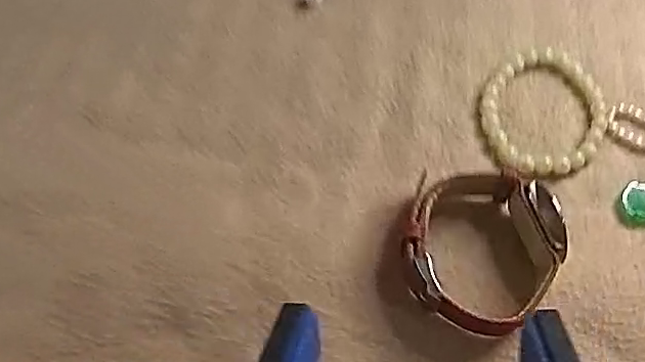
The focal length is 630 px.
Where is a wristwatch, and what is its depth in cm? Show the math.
Location: (526, 199)
Edges: (403, 255), (566, 255)
Span in the image = 566 - 403 = 163 px
True span ~ 5.8 cm
Depth = focal length * true span / span in the image = 630 * 5.8 / 163 = 22.4 cm
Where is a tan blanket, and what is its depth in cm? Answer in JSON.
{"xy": [83, 140], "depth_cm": 23.5}
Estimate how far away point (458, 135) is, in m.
0.257
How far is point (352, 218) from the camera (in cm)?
23.4
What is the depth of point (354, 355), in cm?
21.0
